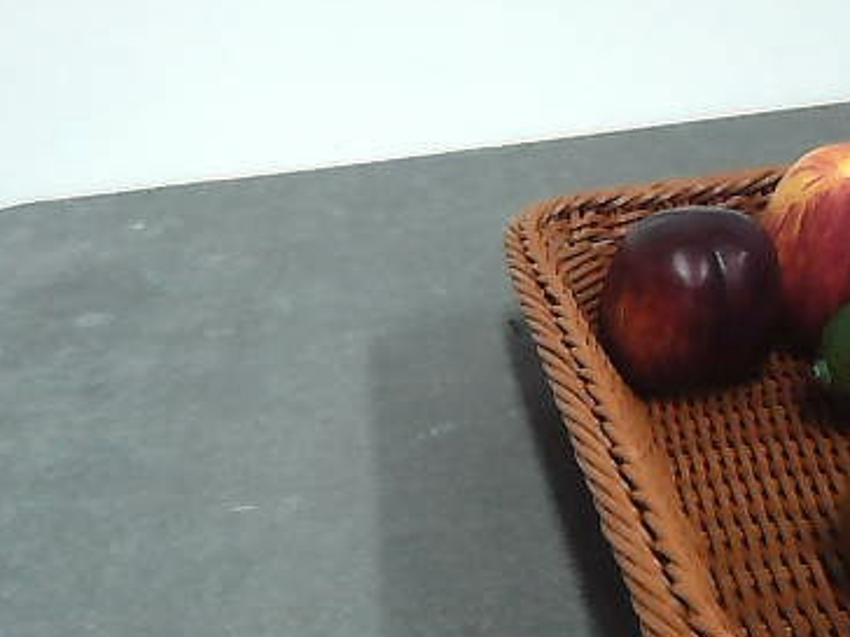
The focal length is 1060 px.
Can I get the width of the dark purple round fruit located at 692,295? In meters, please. I'd estimate 0.060 meters.
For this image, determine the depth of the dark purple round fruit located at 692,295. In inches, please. 14.0 inches.
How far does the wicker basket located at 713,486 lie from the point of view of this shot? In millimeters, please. The depth is 338 millimeters.
